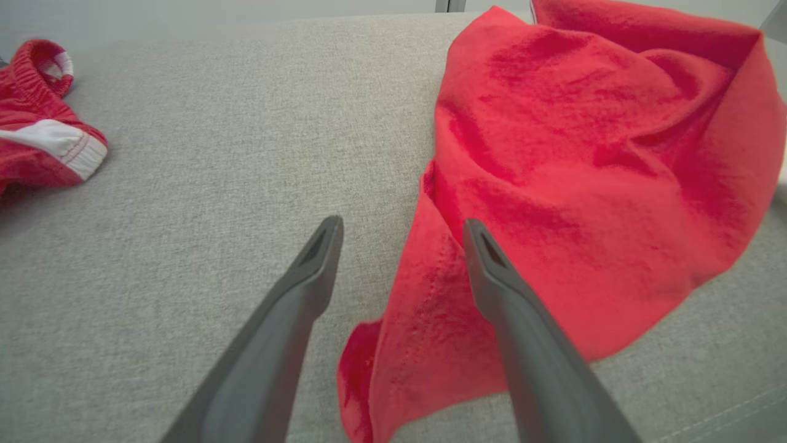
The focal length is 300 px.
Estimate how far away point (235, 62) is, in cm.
26.3
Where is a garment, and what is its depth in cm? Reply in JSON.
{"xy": [64, 142], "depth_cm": 15.3}
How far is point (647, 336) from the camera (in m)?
0.139
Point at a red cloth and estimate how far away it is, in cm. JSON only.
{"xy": [610, 109], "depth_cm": 18.1}
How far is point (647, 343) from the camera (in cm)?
13.7
